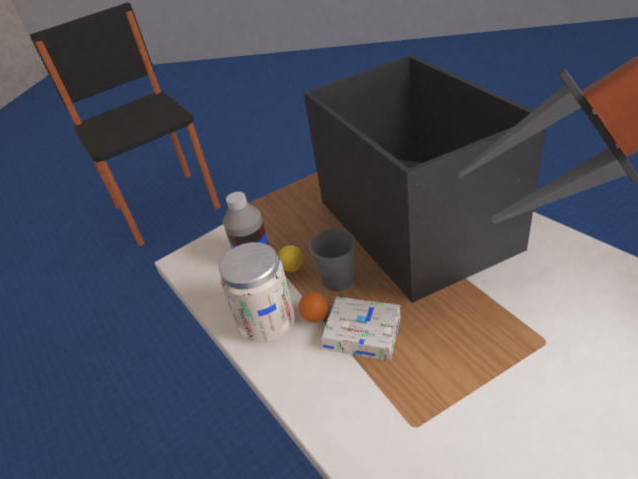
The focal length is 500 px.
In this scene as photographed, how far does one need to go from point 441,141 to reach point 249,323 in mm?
448

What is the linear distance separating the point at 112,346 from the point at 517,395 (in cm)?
149.6

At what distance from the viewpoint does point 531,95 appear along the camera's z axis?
2660mm

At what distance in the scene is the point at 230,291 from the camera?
0.647 m

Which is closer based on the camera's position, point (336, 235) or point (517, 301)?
point (517, 301)

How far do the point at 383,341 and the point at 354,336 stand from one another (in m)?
0.038

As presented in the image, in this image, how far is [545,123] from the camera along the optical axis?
0.431 m

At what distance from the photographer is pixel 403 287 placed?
735 mm

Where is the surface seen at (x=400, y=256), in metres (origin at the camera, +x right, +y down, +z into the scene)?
(0.112, 0.024, 0.701)

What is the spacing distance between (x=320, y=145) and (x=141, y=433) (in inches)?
43.09

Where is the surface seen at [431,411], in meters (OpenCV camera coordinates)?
(0.130, 0.201, 0.595)

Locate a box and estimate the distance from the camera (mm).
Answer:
(362, 328), 667 mm

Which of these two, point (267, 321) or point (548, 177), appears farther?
point (548, 177)

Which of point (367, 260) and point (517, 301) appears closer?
point (517, 301)

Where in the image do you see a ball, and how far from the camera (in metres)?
[312,307], 0.694 metres

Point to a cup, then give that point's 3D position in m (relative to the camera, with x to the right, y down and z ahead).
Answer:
(335, 268), at (0.023, 0.042, 0.723)

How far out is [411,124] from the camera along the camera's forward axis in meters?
0.926

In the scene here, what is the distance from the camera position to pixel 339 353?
676 millimetres

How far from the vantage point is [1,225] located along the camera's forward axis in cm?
246.6

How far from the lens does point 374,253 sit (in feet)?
2.598
